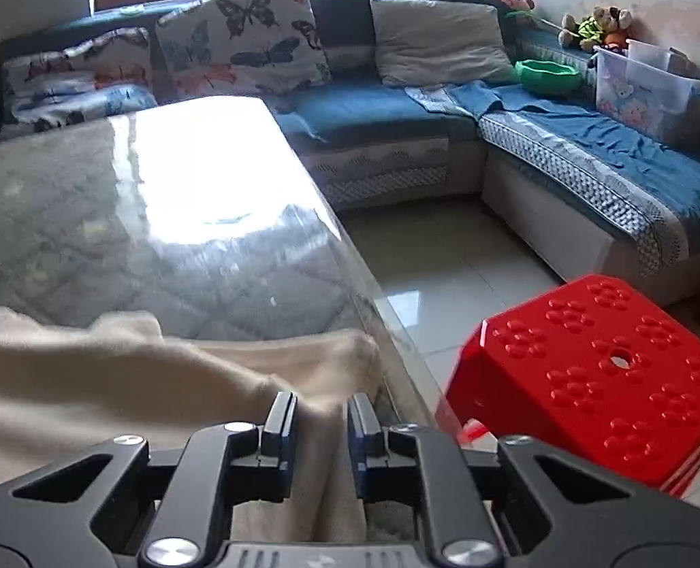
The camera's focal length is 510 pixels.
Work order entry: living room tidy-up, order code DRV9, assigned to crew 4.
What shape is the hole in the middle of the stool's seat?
The hole is round.
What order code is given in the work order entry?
DRV9
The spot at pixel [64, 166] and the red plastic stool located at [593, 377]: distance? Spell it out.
Fifty-seven centimetres
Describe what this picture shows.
A dark two-jawed gripper reaches over a beige cloth on a shiny covered table, with a plastic stool beside it and a cushioned corner sofa in the background.
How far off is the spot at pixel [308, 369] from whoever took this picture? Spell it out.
Twenty centimetres
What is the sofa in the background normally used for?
It is normally used for sitting or lounging on.
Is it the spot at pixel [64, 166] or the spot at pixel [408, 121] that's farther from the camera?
The spot at pixel [408, 121]
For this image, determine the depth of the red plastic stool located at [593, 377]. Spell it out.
Forty-eight centimetres
